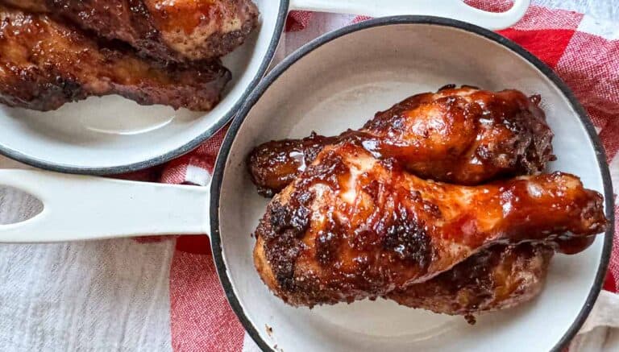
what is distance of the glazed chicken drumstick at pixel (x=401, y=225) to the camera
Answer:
About 14.1 inches
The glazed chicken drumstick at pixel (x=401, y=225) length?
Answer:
About 5.1 inches
